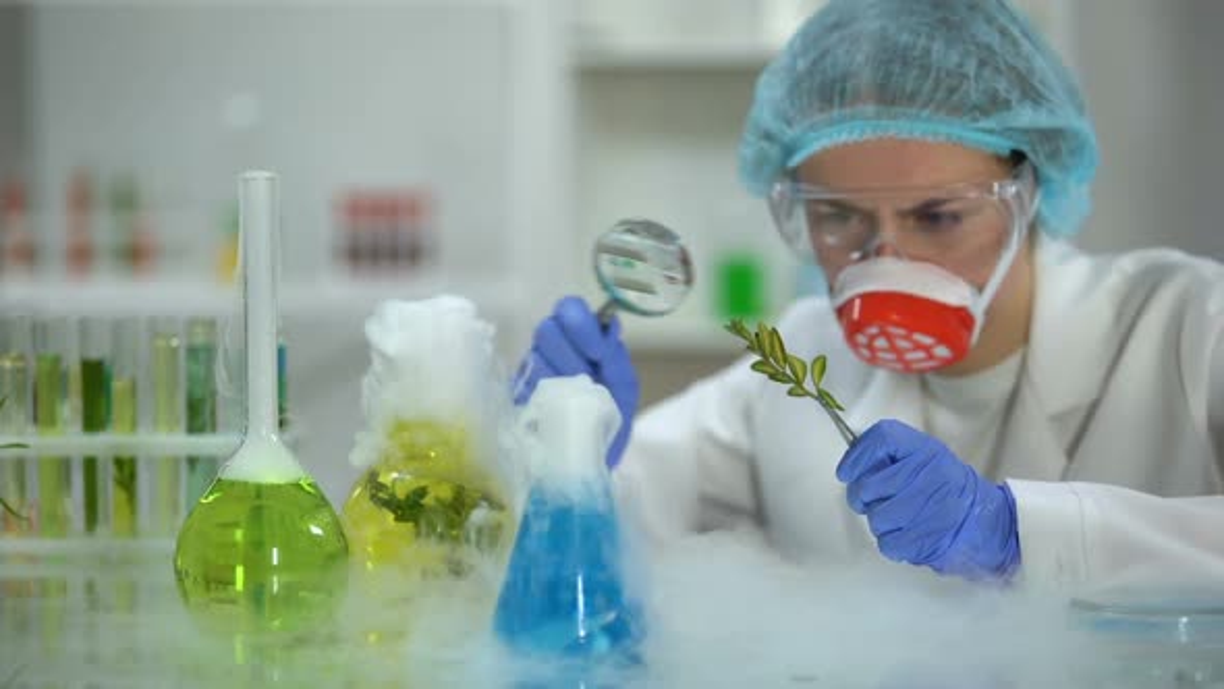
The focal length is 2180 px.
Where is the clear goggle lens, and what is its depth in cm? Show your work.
Position in the image: (905, 221)
Endpoints: (776, 223), (1032, 216)
Span in the image = sqrt((1032 - 776)^2 + (223 - 216)^2) = 256 px
Actual span ≈ 15.9 cm
Depth = focal length * actual span / span in the image = 2180 * 15.9 / 256 = 135.4 cm
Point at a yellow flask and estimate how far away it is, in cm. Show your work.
Position in the image: (426, 526)
Endpoints: (401, 634), (438, 422)
Span in the image = sqrt((438 - 401)^2 + (634 - 422)^2) = 215 px
Actual span ≈ 10.9 cm
Depth = focal length * actual span / span in the image = 2180 * 10.9 / 215 = 110.5 cm
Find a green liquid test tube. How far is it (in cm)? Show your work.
Position in the image: (167, 424)
Endpoints: (167, 318), (167, 534)
Span in the image = 534 - 318 = 216 px
Actual span ≈ 11.7 cm
Depth = focal length * actual span / span in the image = 2180 * 11.7 / 216 = 118.1 cm
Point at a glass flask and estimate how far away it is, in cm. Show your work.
Position in the image: (262, 492)
Endpoints: (258, 173), (262, 658)
Span in the image = sqrt((262 - 258)^2 + (658 - 173)^2) = 485 px
Actual span ≈ 23.3 cm
Depth = focal length * actual span / span in the image = 2180 * 23.3 / 485 = 104.7 cm
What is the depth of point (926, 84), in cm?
135.0
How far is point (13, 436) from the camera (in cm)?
116.9
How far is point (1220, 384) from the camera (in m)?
1.337
